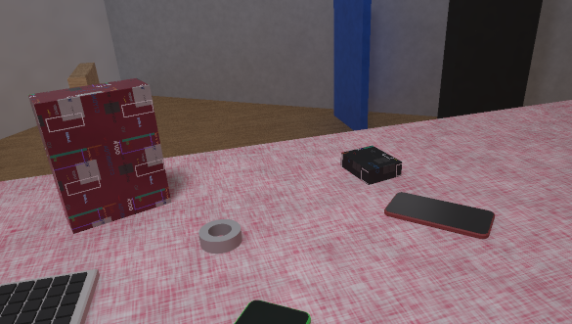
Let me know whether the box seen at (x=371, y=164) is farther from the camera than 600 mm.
yes
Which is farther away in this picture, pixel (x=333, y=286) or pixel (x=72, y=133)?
Pixel (x=72, y=133) is deeper.
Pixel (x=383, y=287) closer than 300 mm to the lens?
no
